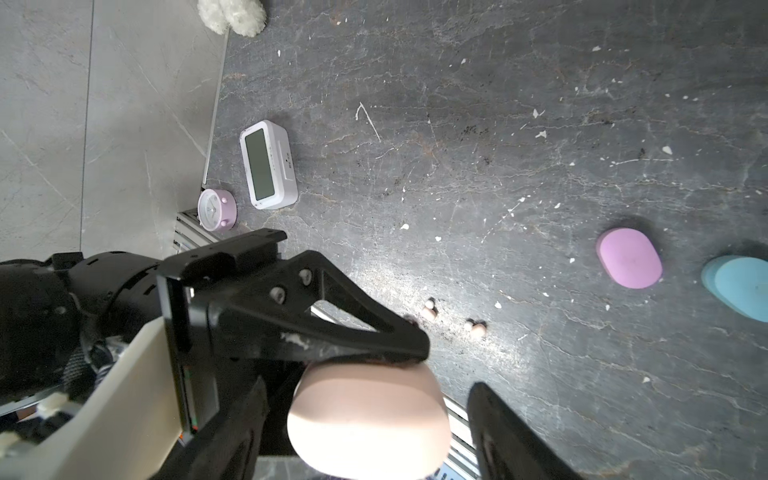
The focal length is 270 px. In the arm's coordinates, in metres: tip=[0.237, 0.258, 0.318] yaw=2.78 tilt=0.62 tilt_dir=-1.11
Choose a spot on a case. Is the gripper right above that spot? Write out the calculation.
Case: pixel (368, 419)
Where the gripper would land: (364, 394)
Offset right in the image ≈ 0.003 m
Offset up in the image ≈ -0.005 m
Image right, in the arm's axes = (cos(yaw), sin(yaw)) = (cos(2.78), sin(2.78)) = (-0.935, 0.354)
Image up, in the arm's axes = (-sin(yaw), cos(yaw)) = (-0.354, -0.935)
Move = offset right × image right + offset up × image up = 0.003 × (-0.935, 0.354) + (-0.005) × (-0.354, -0.935) = (-0.001, 0.006) m
Goal = tip + move = (0.237, 0.258) + (-0.001, 0.006) = (0.236, 0.264) m
Distance to move = √((-0.001)² + 0.006²) = 0.006 m
Lined up (within 0.02 m)? 0.006 < 0.02, so yes
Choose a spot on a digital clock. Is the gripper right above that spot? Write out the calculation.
Digital clock: pixel (268, 164)
Where the gripper would land: (364, 394)
Offset right in the image ≈ -0.321 m
Offset up in the image ≈ 0.152 m
Image right, in the arm's axes = (cos(yaw), sin(yaw)) = (cos(2.78), sin(2.78)) = (-0.935, 0.354)
Image up, in the arm's axes = (-sin(yaw), cos(yaw)) = (-0.354, -0.935)
Move = offset right × image right + offset up × image up = -0.321 × (-0.935, 0.354) + 0.152 × (-0.354, -0.935) = (0.246, -0.256) m
Goal = tip + move = (0.237, 0.258) + (0.246, -0.256) = (0.483, 0.002) m
Distance to move = √(0.246² + (-0.256)²) = 0.355 m
Lined up (within 0.02 m)? 0.355 ≥ 0.02, so no
